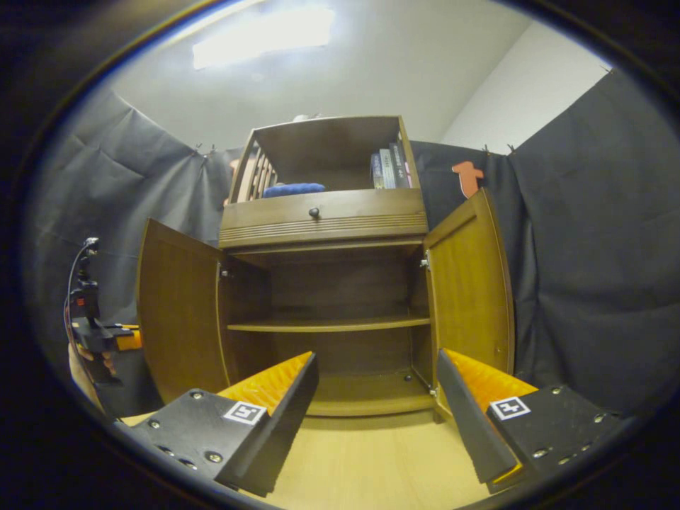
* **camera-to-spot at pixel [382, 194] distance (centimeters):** 57
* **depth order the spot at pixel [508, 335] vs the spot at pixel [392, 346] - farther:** spot at pixel [392, 346]
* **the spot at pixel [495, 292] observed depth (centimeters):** 24
